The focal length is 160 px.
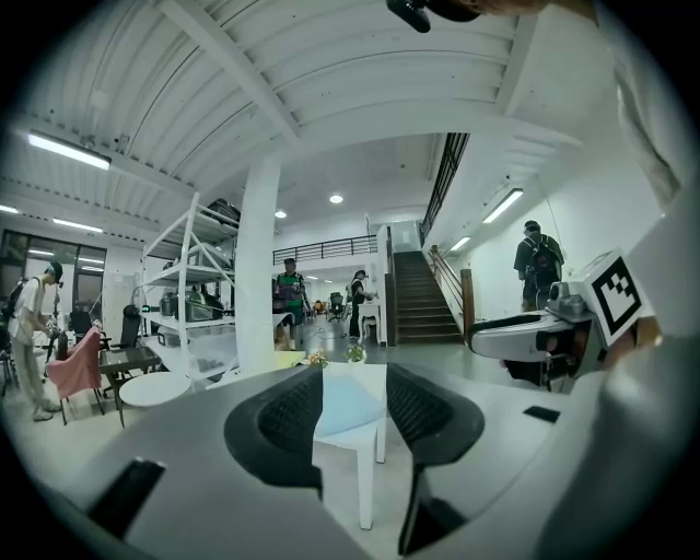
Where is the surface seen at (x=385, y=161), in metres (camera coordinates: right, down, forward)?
(1.204, -4.446, 5.245)

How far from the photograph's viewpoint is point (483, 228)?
3605mm

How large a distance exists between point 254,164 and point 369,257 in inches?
231.51

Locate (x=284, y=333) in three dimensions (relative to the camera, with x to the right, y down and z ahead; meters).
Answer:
(-1.045, 0.794, 2.377)

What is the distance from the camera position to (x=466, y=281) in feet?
8.219

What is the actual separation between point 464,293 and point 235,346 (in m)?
3.272

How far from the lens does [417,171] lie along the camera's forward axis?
5.691m

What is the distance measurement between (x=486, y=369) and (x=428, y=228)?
196.50 inches

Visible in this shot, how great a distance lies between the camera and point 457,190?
7.906ft

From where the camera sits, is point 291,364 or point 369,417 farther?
point 291,364

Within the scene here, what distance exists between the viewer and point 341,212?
755.4cm

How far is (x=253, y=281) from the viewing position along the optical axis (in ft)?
4.118

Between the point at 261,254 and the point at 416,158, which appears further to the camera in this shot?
the point at 416,158

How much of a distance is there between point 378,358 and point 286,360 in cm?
171.4

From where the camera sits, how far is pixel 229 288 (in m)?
6.272

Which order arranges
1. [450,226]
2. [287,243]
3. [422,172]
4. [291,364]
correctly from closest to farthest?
[291,364] → [450,226] → [422,172] → [287,243]

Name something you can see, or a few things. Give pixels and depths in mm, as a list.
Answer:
- folder [351, 405]: 521 mm

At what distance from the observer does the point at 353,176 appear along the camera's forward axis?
5.948 metres
